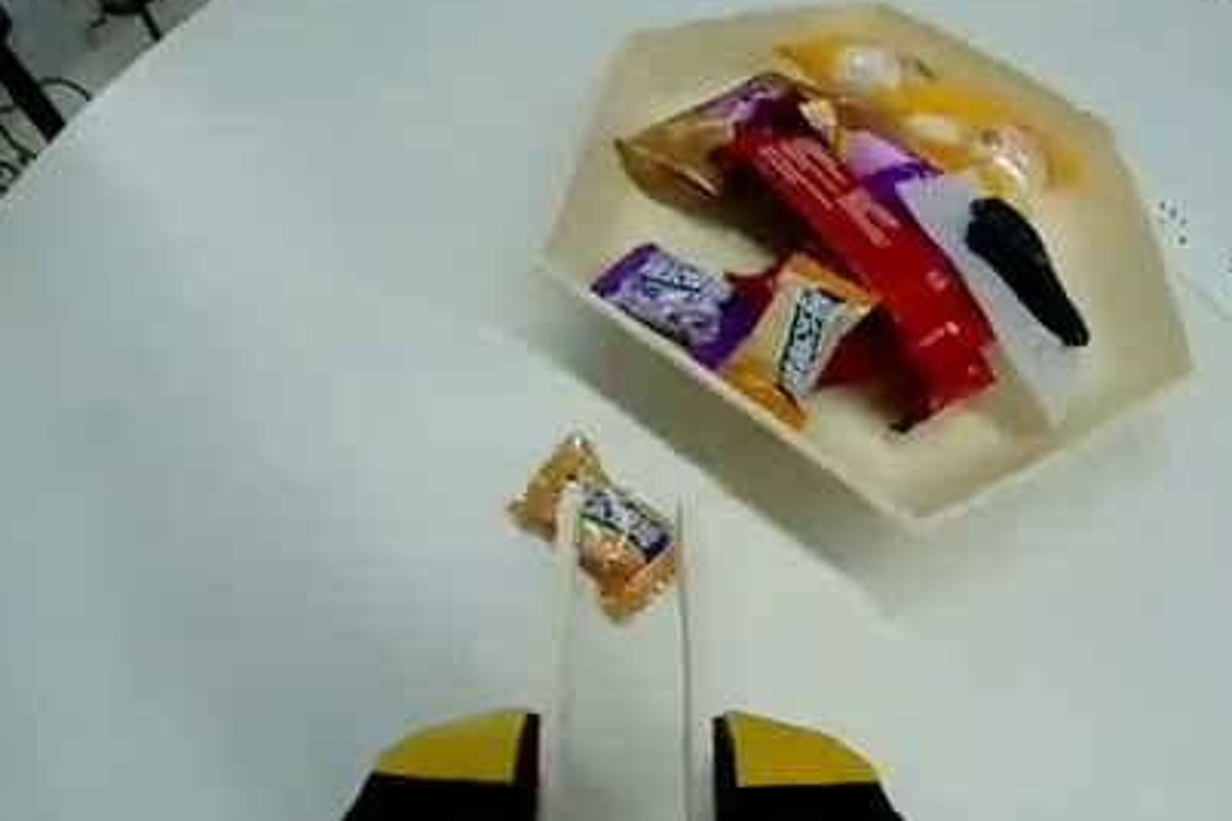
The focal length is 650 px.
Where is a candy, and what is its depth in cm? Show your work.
Location: (626, 546)
Edges: (540, 469), (661, 590)
Size in the image = √((661 - 540)² + (590 - 469)²) = 171 px
Physical size ≈ 4.4 cm
Distance from the camera = focal length · physical size / size in the image = 650 · 4.4 / 171 = 16.7 cm
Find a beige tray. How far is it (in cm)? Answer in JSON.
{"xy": [1098, 228], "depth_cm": 17.8}
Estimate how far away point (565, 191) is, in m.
0.178
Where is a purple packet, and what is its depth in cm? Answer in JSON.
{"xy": [681, 301], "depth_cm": 17.6}
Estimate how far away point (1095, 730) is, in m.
0.129
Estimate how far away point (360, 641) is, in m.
0.161
